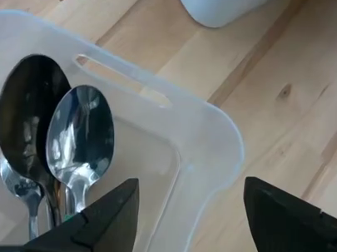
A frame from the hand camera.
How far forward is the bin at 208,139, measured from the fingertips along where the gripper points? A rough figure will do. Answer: Looks like 4 in.
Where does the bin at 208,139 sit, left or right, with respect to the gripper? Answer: I'd say right.
